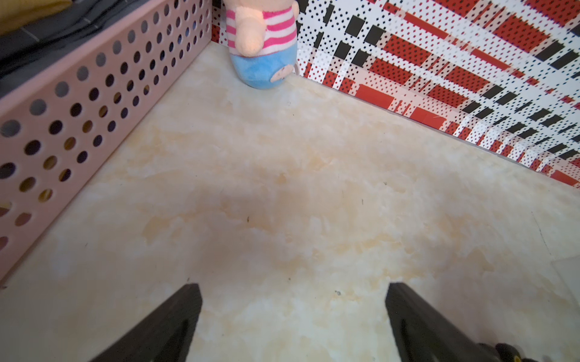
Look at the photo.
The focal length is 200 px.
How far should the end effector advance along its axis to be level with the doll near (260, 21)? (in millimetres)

Something like 171 mm.

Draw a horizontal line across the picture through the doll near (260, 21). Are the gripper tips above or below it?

In the picture, the gripper tips are below the doll near (260, 21).

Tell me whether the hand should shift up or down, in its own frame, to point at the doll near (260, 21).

Go up.

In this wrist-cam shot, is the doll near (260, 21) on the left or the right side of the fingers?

Pretty sure it's left.

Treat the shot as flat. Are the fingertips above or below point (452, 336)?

The fingertips appear above point (452, 336) in the shot.

